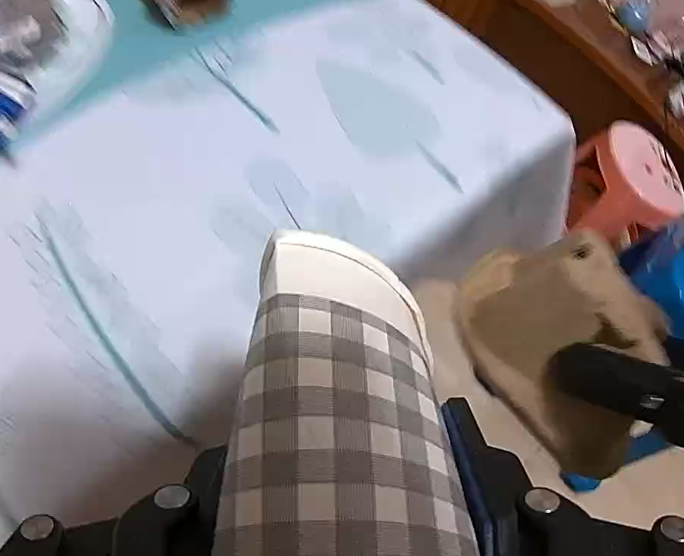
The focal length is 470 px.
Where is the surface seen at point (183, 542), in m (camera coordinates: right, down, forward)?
(-0.029, 0.048, 0.072)

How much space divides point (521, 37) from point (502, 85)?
101.4cm

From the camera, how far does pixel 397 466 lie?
0.242ft

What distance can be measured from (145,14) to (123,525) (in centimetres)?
32.1

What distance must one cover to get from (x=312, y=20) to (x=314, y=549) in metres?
0.314

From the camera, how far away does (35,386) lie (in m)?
0.162

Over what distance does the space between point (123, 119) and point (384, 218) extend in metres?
0.153

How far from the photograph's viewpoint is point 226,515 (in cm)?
7.1

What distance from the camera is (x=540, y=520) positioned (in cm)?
6.9

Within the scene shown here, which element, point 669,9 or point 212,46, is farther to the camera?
point 669,9

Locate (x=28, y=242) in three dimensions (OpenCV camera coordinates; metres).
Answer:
(-0.152, -0.018, 0.189)

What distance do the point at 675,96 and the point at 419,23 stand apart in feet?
3.165

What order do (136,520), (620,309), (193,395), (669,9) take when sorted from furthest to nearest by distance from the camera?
1. (669,9)
2. (193,395)
3. (620,309)
4. (136,520)

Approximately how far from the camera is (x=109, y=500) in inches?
5.94

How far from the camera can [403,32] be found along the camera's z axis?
0.295m

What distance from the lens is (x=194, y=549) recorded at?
7.1 centimetres

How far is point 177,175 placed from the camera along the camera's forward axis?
8.50 inches

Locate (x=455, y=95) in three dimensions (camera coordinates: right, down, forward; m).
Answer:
(0.071, -0.115, 0.272)

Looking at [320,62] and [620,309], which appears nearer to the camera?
[620,309]

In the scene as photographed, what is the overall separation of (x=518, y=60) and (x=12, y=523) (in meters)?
1.376

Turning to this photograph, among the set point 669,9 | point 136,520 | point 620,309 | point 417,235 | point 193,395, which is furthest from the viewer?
point 669,9

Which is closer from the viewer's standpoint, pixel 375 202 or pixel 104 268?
pixel 104 268

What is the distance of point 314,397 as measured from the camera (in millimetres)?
83
